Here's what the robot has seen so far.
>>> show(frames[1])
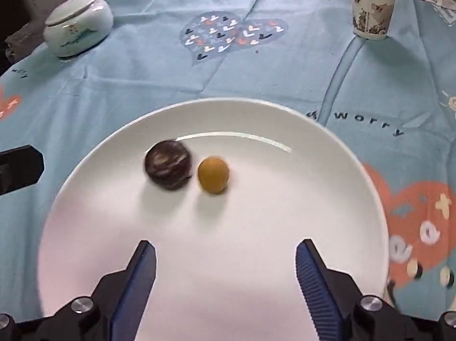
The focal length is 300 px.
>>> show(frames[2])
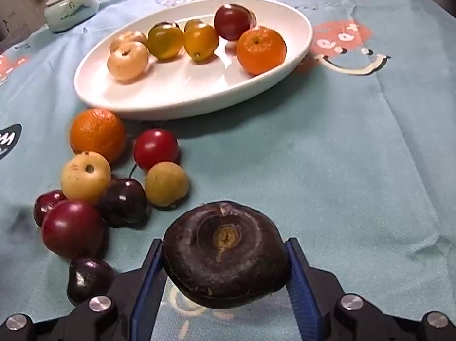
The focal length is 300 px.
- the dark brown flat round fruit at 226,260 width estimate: 0.043 m
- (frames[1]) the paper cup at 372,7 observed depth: 0.320 m
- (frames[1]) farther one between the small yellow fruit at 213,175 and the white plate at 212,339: the small yellow fruit
